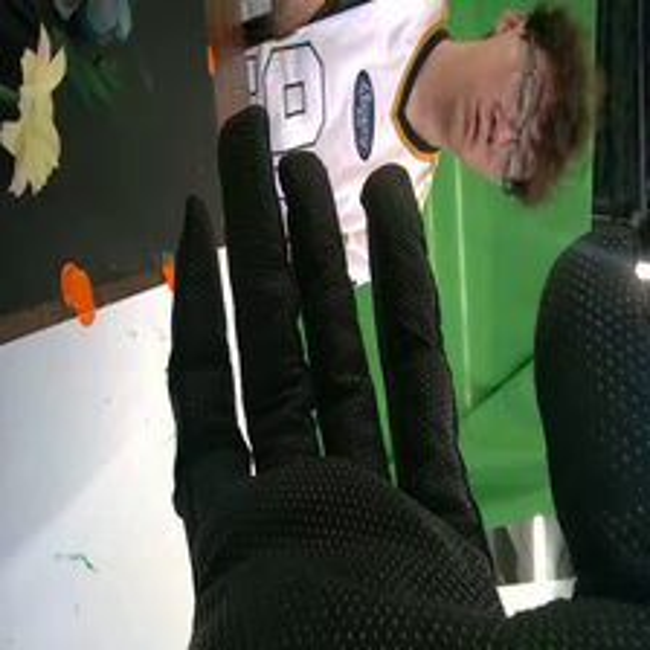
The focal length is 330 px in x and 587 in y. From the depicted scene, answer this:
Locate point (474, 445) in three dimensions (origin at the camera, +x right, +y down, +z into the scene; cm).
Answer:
(61.8, 29.2, 138.1)

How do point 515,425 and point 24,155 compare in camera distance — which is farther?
point 515,425

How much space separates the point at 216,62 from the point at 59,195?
23.3 centimetres

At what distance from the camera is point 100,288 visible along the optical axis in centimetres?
18.6

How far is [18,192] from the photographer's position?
14.6cm

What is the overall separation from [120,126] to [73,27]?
3.7 cm

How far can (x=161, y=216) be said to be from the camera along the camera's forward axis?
24.6 centimetres

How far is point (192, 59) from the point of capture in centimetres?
31.0

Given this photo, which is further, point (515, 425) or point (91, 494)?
point (515, 425)

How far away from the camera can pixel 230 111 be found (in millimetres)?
392

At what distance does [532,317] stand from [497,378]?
193 millimetres

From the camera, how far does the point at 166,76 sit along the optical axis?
0.868ft

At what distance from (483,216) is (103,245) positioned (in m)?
1.353

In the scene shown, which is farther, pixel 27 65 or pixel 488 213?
pixel 488 213

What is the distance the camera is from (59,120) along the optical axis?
0.168 meters

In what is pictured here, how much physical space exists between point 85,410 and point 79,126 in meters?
0.088

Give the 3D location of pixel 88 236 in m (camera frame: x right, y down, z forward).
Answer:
(-0.133, -0.027, 0.181)

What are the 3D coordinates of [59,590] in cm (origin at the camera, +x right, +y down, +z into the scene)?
(-12.4, 7.0, 15.0)

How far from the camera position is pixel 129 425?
0.199 meters

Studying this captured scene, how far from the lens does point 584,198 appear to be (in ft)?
4.024

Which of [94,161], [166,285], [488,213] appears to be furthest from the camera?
[488,213]

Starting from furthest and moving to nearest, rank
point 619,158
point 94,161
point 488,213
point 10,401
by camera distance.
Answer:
point 619,158, point 488,213, point 94,161, point 10,401

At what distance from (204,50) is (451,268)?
1177 millimetres
